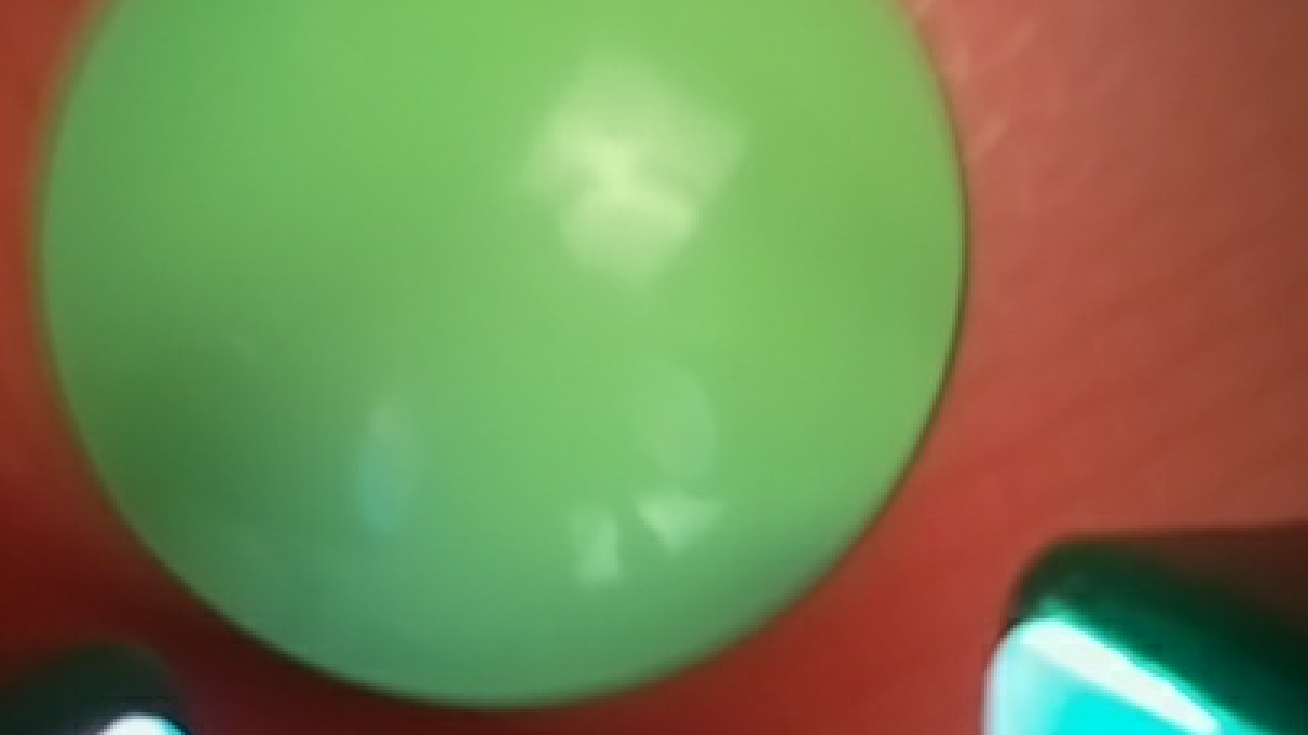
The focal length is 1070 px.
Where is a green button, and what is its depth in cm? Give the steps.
Location: (500, 225)
Edge pixels: (55, 146), (950, 341)
Size in pixels = sqrt((950 - 55)^2 + (341 - 146)^2) = 916 px
True size: about 6.8 cm
Depth = focal length * true size / size in pixels = 1070 * 6.8 / 916 = 7.9 cm
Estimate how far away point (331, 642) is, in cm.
7.8
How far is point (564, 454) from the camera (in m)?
0.08
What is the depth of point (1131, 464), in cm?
11.9
